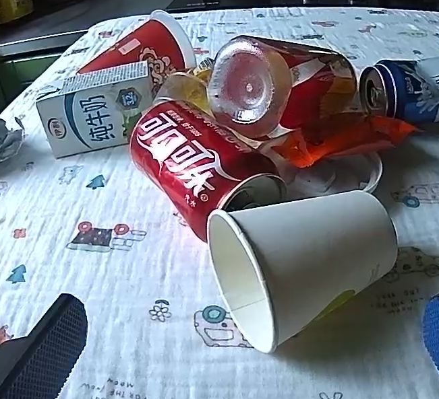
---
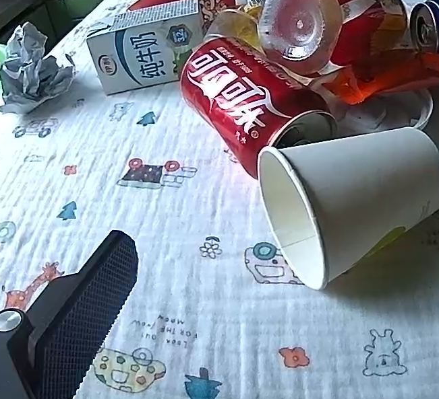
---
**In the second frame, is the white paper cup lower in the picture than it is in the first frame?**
no

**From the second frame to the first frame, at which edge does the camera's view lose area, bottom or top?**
bottom

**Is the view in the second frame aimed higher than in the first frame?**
no

